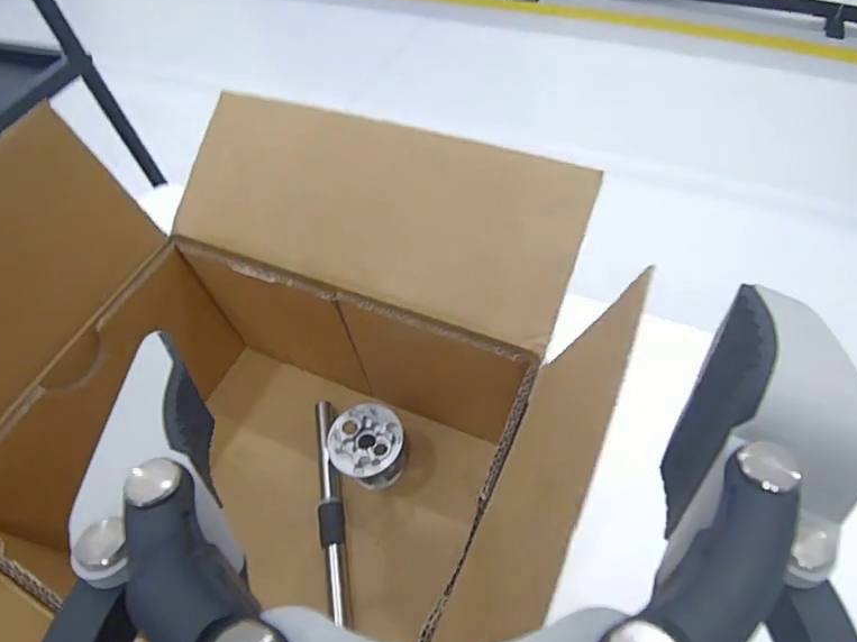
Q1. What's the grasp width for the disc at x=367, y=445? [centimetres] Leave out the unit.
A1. 6.4

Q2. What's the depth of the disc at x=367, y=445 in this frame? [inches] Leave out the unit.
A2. 17.2

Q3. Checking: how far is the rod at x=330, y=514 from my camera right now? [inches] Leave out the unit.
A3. 16.4

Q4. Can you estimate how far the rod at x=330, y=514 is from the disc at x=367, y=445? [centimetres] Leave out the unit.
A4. 5.5

